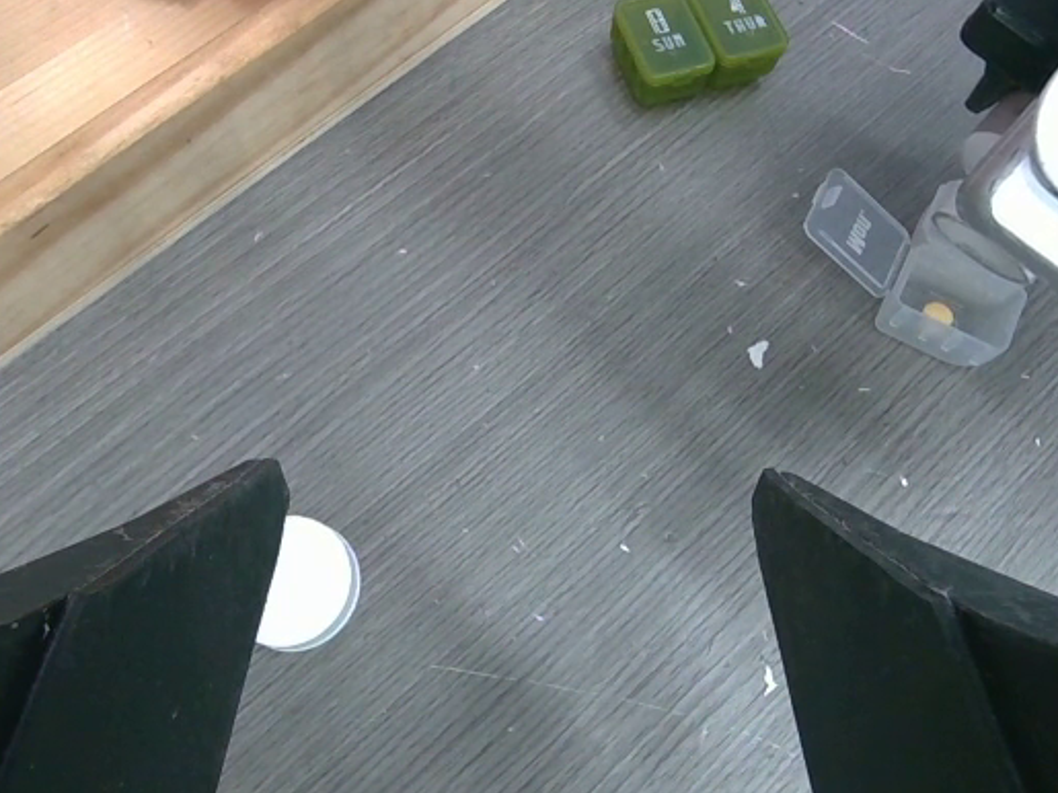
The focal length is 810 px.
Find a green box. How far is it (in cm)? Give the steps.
Pixel: (662, 48)
Edge pixels: (617, 61), (703, 32)
Span in pixels = sqrt((703 - 617)^2 + (61 - 32)^2) = 91 px
Actual span ≈ 3.3 cm
Depth = focal length * actual span / span in pixels = 810 * 3.3 / 91 = 29.4 cm
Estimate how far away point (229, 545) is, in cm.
12.1
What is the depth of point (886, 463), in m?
0.264
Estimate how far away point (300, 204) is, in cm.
29.8
